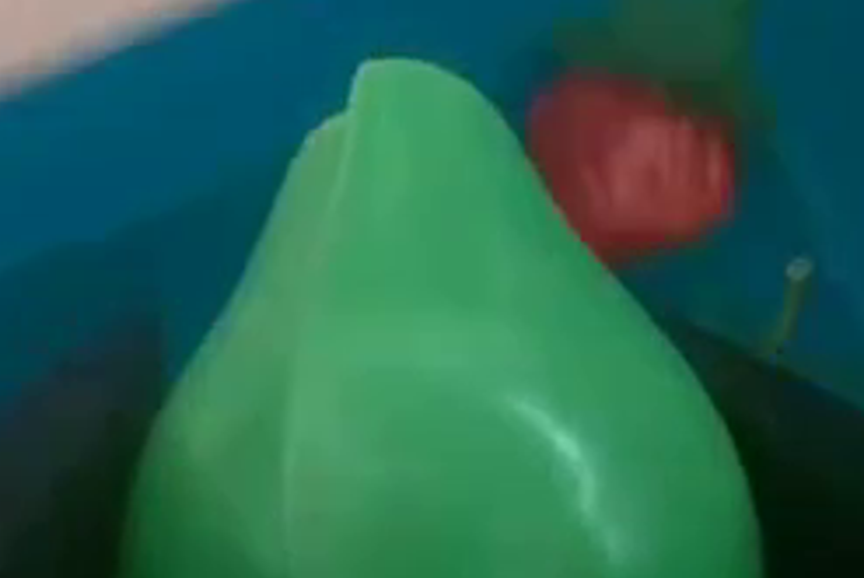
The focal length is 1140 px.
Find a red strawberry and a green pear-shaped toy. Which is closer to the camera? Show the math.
Red strawberry: at (631, 162), depth ≈ 16.5 cm
Green pear-shaped toy: at (432, 485), depth ≈ 7.0 cm
Comparison: 7.0 < 16.5
Closer to the camera: green pear-shaped toy
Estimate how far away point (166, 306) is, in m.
0.191
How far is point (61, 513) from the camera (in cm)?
7.1
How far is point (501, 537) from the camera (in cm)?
6.8
